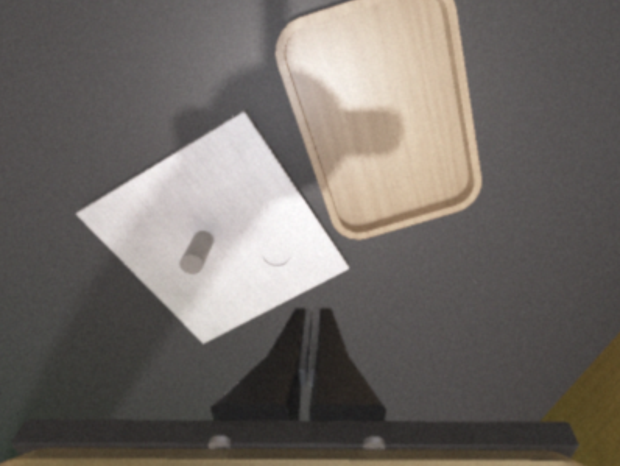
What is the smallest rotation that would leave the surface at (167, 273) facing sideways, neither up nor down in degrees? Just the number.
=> 90
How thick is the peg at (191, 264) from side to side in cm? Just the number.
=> 1.5
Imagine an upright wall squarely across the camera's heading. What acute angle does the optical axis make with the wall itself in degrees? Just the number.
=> 28
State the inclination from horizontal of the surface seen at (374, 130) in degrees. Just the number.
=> 0
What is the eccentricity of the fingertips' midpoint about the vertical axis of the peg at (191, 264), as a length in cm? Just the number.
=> 9.7
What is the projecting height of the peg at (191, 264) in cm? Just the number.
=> 3.4
